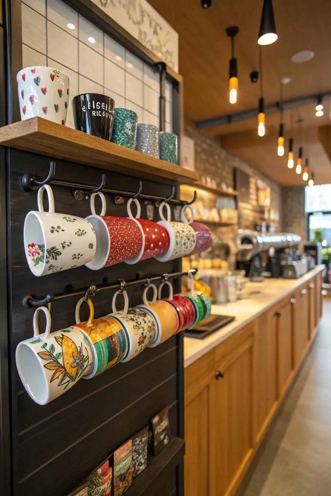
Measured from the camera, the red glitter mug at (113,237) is 0.723 m away.
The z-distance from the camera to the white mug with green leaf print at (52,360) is 0.624 m.
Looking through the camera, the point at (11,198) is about 0.642 m away.
